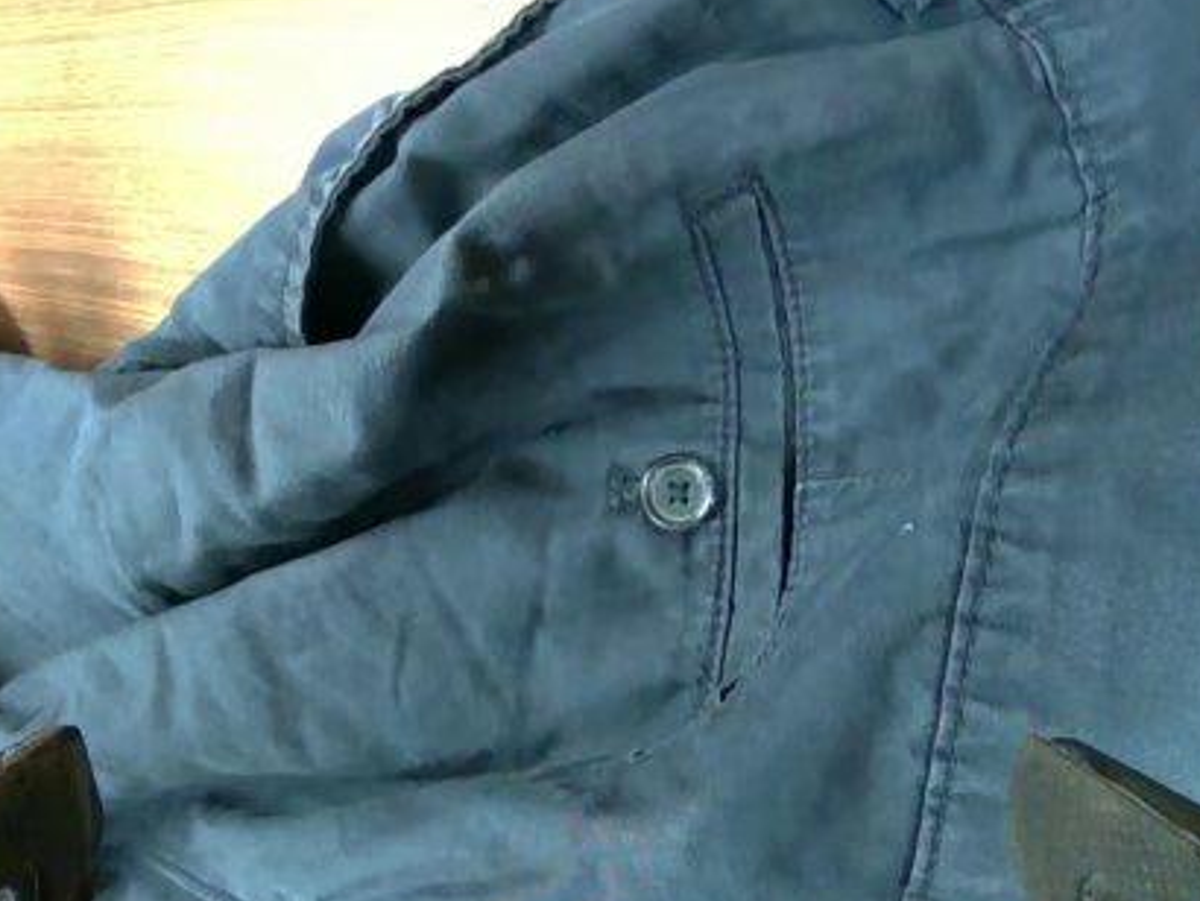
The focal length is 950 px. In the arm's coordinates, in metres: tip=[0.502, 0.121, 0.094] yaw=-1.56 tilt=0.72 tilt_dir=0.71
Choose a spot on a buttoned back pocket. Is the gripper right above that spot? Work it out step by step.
Buttoned back pocket: at (677, 492)
Spot straight below the gripper: (828, 662)
Offset right in the image ~ -0.032 m
Offset up in the image ~ 0.033 m
Image right, in the arm's axes = (cos(yaw), sin(yaw)) = (cos(-1.56), sin(-1.56)) = (0.011, -1.000)
Image up, in the arm's axes = (-sin(yaw), cos(yaw)) = (1.000, 0.011)
Move = offset right * image right + offset up * image up = -0.032 * (0.011, -1.000) + 0.033 * (1.000, 0.011) = (0.033, 0.032) m
Goal = tip + move = (0.502, 0.121) + (0.033, 0.032) = (0.535, 0.153) m
Length of the move = sqrt(0.033**2 + 0.032**2) = 0.046 m
Lined up (within 0.02 m)? 0.046 >= 0.02, so no
